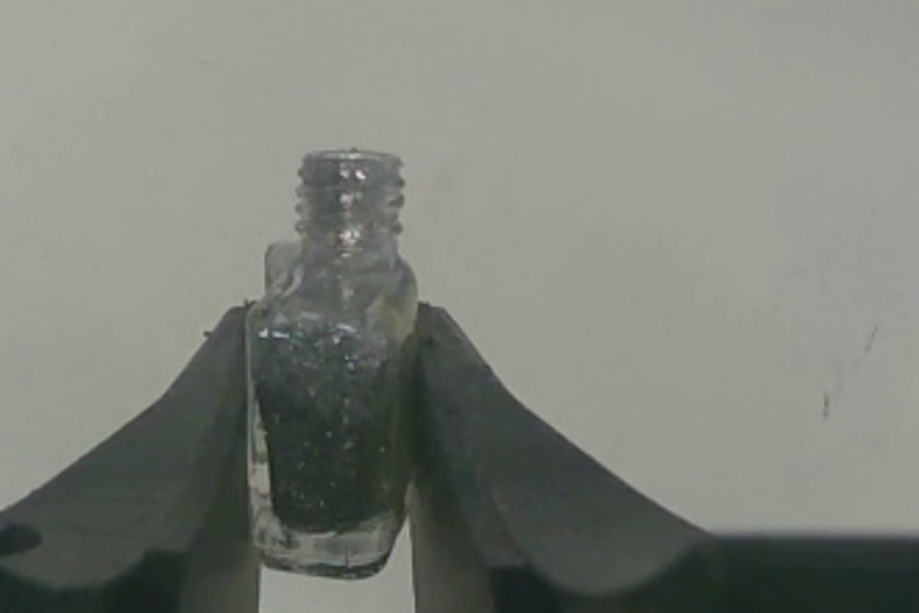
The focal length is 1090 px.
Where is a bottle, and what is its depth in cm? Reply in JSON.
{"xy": [330, 327], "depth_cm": 11.8}
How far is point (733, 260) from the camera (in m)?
0.56
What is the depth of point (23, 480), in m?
0.52
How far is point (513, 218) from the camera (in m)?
0.57
